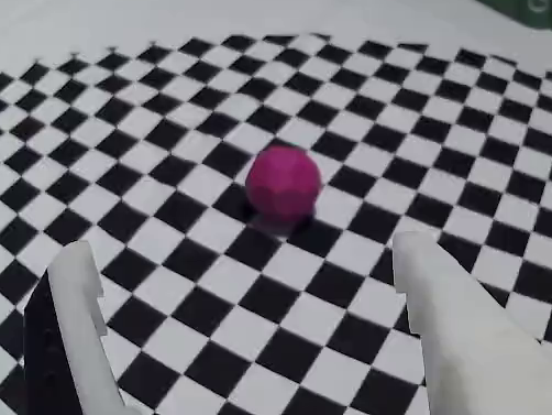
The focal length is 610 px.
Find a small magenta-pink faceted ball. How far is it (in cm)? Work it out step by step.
Location: (283, 184)
Opposite edges: (271, 219), (295, 148)
Size in pixels = √((295 - 271)² + (219 - 148)²) = 75 px
True size ≈ 3.2 cm
Depth = focal length · true size / size in pixels = 610 · 3.2 / 75 = 26.0 cm
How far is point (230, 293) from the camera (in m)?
0.24
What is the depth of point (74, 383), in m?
0.07
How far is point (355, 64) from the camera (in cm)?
37.7
